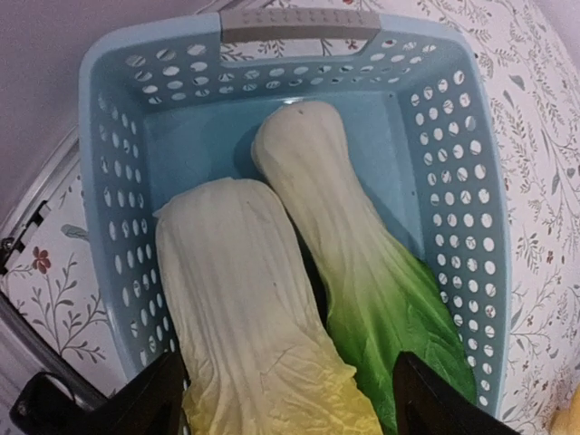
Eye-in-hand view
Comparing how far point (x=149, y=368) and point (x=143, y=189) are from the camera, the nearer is point (x=149, y=368).
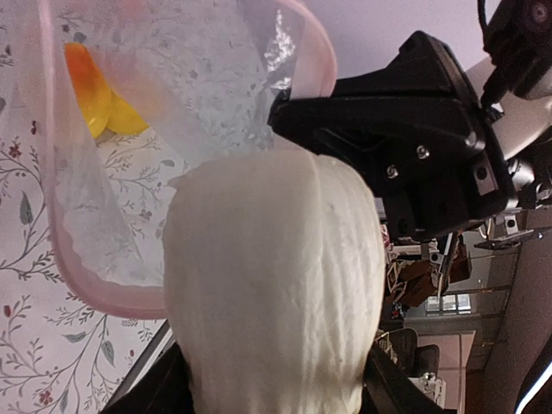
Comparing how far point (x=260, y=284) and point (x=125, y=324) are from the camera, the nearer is point (x=260, y=284).
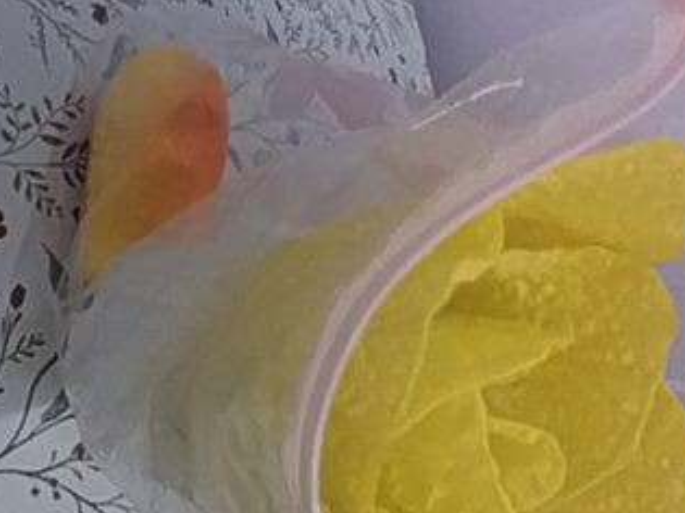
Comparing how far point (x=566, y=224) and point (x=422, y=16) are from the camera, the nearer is point (x=566, y=224).
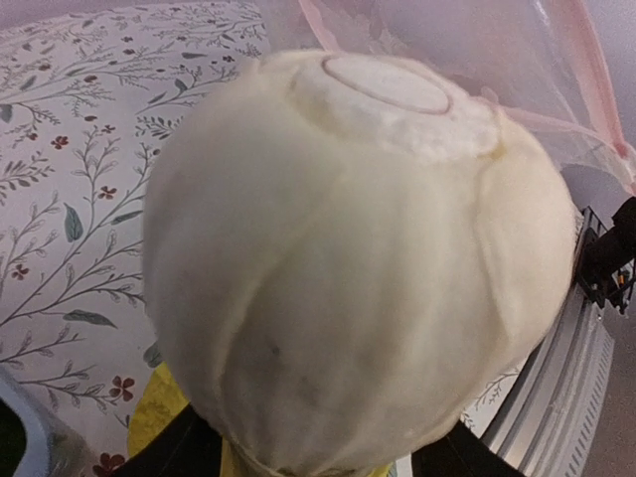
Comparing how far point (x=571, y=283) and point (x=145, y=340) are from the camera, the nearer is point (x=145, y=340).
